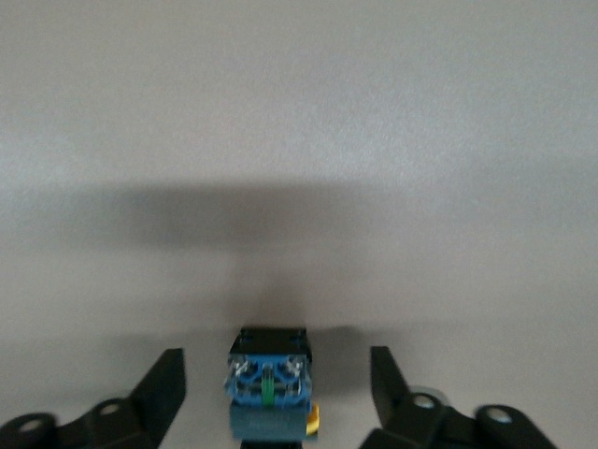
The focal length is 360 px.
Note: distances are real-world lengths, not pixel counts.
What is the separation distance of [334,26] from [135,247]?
0.423ft

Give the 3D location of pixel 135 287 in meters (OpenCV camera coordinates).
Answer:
(-0.076, 0.028, 0.165)

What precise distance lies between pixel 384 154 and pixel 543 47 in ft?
0.26

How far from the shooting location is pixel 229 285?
0.541 feet

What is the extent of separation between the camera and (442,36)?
151 millimetres

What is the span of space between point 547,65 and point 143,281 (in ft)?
0.66

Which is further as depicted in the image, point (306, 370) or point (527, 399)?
point (527, 399)

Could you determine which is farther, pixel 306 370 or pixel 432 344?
pixel 432 344

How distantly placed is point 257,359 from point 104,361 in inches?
3.16

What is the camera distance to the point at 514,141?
0.16 metres

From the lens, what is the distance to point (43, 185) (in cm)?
15.9

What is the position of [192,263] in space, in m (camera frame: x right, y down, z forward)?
(-0.049, 0.017, 0.163)

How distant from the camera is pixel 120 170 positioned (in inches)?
6.23

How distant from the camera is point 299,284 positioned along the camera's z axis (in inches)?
6.49

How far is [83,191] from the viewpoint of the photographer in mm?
159

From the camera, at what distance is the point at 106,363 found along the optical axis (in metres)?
0.17

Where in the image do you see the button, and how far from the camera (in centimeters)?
(268, 384), 14.3 centimeters
